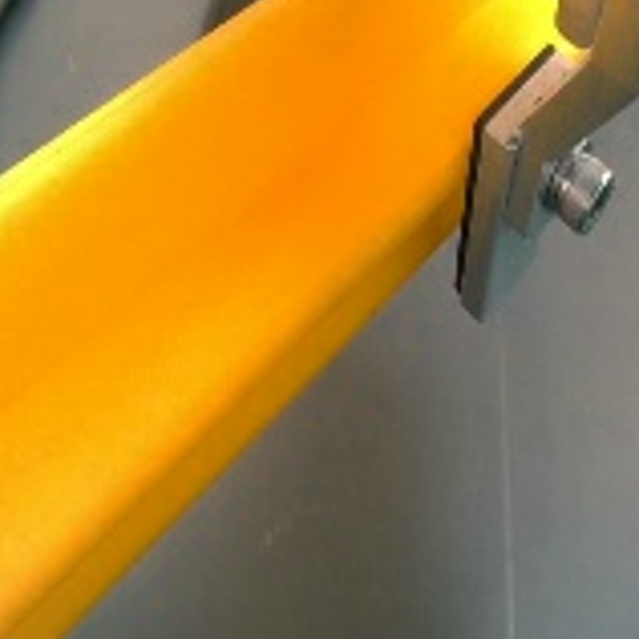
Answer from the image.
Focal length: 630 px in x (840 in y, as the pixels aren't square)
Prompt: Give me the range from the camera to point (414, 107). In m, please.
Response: 0.140

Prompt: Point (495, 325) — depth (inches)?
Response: 9.3

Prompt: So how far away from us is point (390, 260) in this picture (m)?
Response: 0.137

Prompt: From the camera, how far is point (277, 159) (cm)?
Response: 13.0

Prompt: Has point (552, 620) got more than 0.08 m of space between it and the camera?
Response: Yep

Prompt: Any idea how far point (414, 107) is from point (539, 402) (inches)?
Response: 4.5

